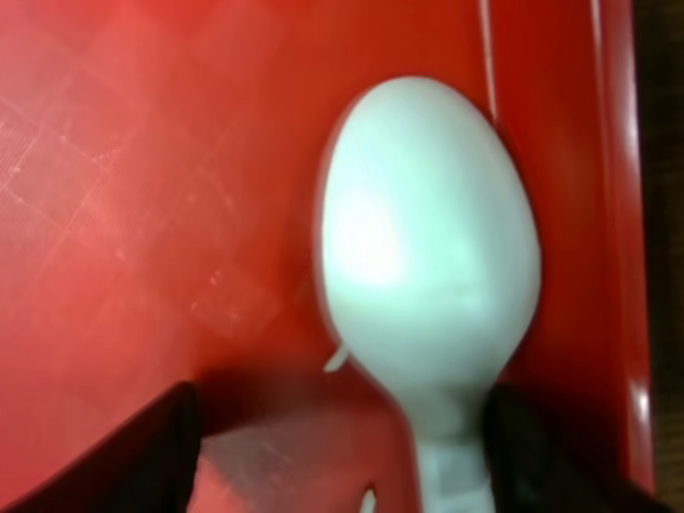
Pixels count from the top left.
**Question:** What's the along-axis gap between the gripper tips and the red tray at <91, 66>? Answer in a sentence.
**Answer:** Counting only the direction the gripper points, the red tray at <91, 66> is ahead of the jaw tips by 1.8 cm.

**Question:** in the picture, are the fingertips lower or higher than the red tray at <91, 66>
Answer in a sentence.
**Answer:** In the picture, the fingertips appear lower than the red tray at <91, 66>.

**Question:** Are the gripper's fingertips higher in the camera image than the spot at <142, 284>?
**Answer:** No.

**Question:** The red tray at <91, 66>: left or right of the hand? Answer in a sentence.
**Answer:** The lateral correction needed for the red tray at <91, 66> is to the left.

